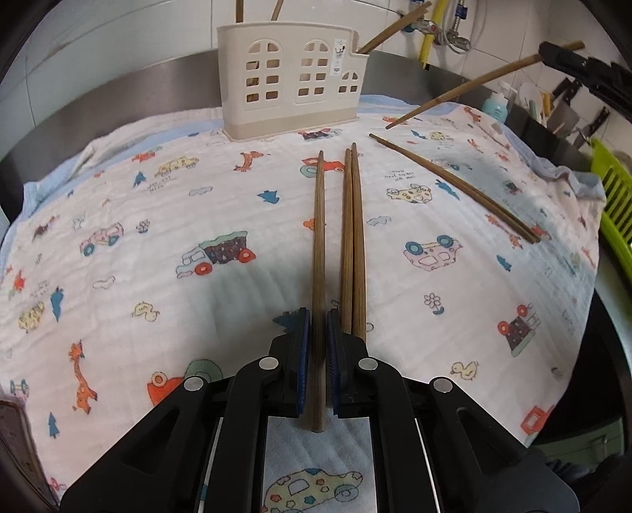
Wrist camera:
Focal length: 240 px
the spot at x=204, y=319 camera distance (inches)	4.7
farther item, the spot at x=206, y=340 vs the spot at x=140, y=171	spot at x=140, y=171
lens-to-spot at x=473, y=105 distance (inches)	18.7
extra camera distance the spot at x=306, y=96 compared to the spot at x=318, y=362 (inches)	5.4
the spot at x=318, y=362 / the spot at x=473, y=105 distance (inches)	28.8
